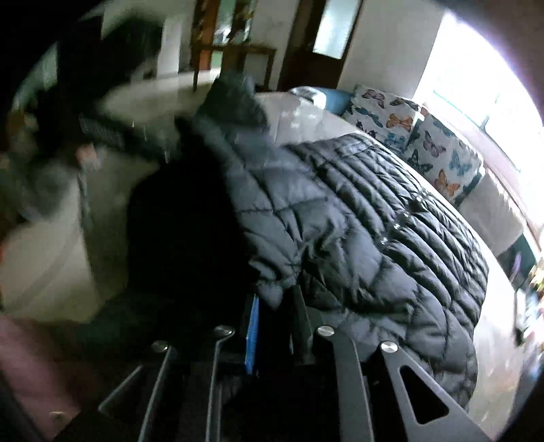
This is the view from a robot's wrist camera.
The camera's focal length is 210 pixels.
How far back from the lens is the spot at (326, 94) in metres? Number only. 1.25
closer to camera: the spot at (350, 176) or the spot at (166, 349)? spot at (166, 349)
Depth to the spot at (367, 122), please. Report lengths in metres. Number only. 1.32
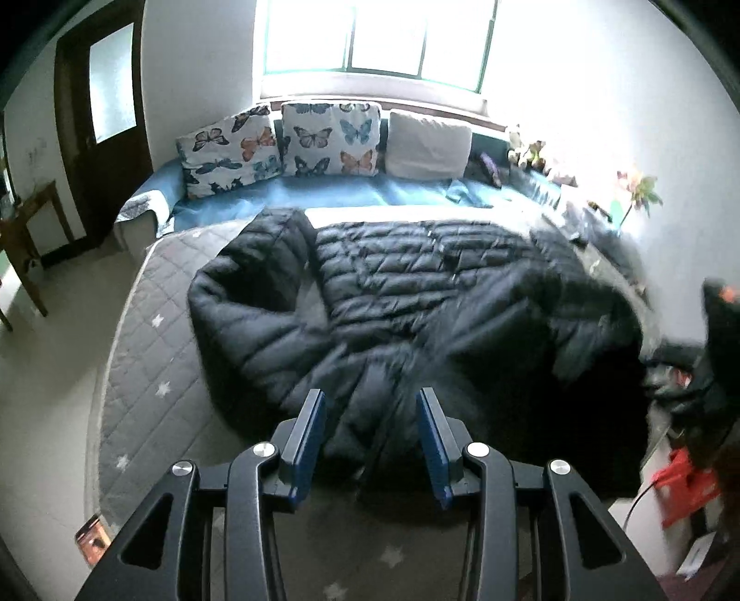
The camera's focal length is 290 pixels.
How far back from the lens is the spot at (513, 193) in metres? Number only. 1.97
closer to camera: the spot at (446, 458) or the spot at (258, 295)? spot at (446, 458)
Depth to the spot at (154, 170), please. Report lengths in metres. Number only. 1.57
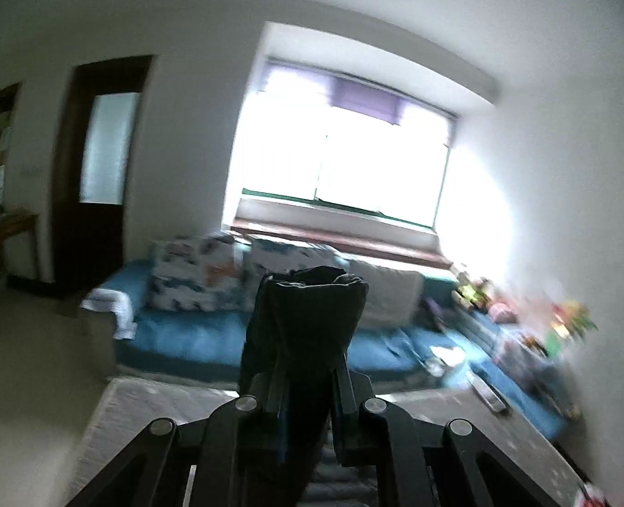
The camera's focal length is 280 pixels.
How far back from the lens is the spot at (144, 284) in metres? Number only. 1.61
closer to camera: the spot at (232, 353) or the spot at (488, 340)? spot at (232, 353)
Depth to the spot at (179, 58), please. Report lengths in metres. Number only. 1.60
